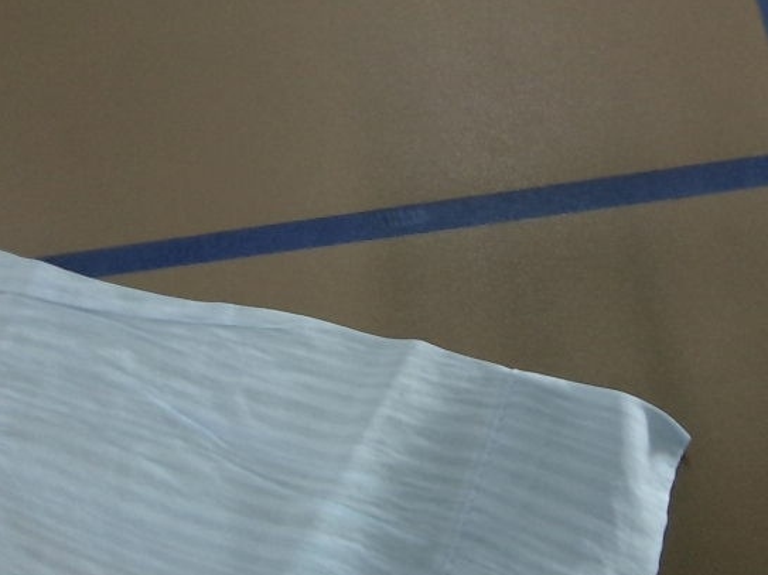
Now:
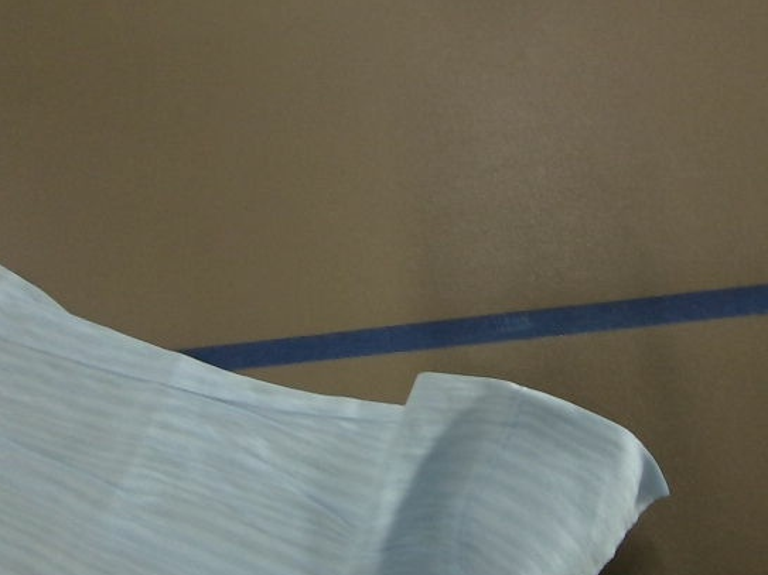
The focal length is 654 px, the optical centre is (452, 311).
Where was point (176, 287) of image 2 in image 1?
[36, 190]
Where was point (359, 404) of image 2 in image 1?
[237, 310]
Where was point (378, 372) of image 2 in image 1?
[259, 274]
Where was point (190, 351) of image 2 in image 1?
[50, 258]
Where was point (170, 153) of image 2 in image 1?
[34, 45]
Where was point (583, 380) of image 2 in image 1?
[484, 275]
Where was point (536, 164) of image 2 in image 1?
[439, 46]
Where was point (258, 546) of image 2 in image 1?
[120, 465]
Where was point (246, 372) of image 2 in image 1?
[113, 279]
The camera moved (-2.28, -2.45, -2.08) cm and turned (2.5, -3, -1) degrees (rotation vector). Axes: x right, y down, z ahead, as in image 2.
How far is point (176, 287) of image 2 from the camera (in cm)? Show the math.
Same point in image 1: (36, 190)
Lens distortion: small
Corrected for the turn = (36, 190) rotated by (-2.5, 3, 1) degrees = (87, 216)
Parallax in x = 87 - 176 = -89 px
Pixels from centre = 87 - 452 = -365 px
Depth = (focal length * move right - pixels from centre * move ahead) / parallax = (654 * (-2.28) - (-365) * (-2.08)) / (-89) = (-1491.12 - 759.2) / (-89) = -2250.32 / (-89) = 25.3 cm
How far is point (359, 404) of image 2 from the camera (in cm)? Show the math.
Same point in image 1: (237, 310)
Lens distortion: small
Corrected for the turn = (237, 310) rotated by (-2.5, 3, 1) degrees = (274, 335)
Parallax in x = 274 - 359 = -85 px
Pixels from centre = 274 - 452 = -178 px
Depth = (focal length * move right - pixels from centre * move ahead) / parallax = (654 * (-2.28) - (-178) * (-2.08)) / (-85) = (-1491.12 - 370.24) / (-85) = -1861.36 / (-85) = 21.9 cm
